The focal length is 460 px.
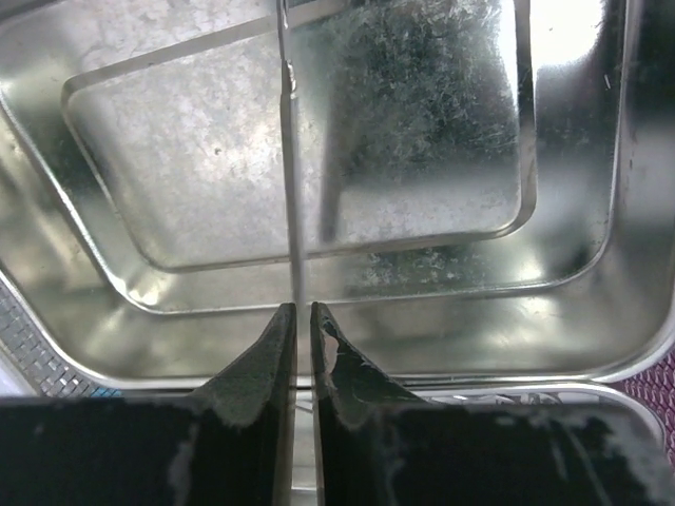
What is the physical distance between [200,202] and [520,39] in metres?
0.14

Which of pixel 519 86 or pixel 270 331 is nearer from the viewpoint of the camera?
pixel 270 331

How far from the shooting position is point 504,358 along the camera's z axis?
174 millimetres

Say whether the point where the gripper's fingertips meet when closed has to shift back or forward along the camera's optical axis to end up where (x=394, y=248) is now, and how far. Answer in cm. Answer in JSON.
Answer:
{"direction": "forward", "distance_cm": 4.3}

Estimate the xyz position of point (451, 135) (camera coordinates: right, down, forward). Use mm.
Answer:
(39, -41, 161)

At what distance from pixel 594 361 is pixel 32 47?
236 millimetres

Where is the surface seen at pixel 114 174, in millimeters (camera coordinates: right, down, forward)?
(-99, -35, 196)

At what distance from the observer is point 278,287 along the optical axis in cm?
21.6

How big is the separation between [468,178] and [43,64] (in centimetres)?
17.1

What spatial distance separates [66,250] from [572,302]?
22.4cm

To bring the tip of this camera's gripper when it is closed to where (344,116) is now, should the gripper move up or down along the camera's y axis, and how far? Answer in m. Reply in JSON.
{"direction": "up", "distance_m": 0.068}

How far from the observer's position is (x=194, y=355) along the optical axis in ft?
0.72

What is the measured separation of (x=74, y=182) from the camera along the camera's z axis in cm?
20.2

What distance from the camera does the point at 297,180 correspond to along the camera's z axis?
18.1 cm

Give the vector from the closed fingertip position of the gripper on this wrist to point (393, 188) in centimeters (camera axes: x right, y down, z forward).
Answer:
(3.3, -4.4, 2.8)

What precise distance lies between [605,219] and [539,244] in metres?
0.02

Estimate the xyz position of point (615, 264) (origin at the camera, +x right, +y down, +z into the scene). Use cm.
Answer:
(9.8, 0.4, 16.7)

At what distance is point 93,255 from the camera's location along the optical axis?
223 millimetres

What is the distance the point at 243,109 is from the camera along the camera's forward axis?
0.552ft

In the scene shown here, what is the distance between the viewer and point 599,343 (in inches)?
6.33

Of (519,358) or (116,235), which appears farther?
(116,235)

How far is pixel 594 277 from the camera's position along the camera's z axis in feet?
0.58

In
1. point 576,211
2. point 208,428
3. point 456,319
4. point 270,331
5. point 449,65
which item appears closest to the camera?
point 208,428

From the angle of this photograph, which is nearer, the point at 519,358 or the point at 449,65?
the point at 449,65

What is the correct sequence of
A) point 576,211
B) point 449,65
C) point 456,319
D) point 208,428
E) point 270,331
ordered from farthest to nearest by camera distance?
point 456,319, point 576,211, point 449,65, point 270,331, point 208,428

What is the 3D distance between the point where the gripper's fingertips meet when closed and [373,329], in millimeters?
66
